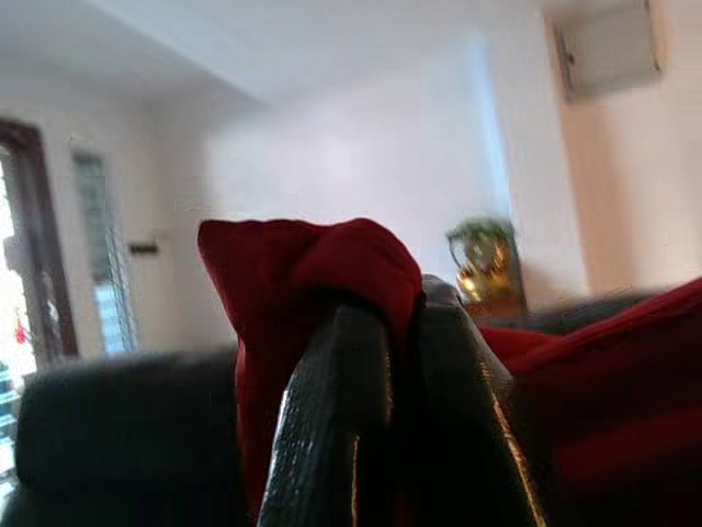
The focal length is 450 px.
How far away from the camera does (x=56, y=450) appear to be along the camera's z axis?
820 mm

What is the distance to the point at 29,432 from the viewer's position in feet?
2.781

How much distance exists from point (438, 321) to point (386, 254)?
0.020 meters

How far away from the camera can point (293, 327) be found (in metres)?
0.091

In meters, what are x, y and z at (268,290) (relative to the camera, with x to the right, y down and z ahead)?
(-0.018, 0.006, 0.093)

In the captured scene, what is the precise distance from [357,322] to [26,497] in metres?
1.060

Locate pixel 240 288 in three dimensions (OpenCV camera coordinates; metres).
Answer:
(-0.025, 0.006, 0.096)

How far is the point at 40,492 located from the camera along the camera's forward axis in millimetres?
819

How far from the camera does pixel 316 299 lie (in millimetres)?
85

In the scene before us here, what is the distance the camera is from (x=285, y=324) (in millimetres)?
92

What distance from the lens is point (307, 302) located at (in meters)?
0.088

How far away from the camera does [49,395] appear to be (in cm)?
84.8

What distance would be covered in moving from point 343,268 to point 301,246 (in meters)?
0.018

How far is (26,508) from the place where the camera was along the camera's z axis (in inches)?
32.10

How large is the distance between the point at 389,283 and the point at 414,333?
1.3 cm

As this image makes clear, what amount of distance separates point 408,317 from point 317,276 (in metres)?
0.020

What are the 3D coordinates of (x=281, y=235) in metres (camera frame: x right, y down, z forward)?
(-0.016, -0.006, 0.098)
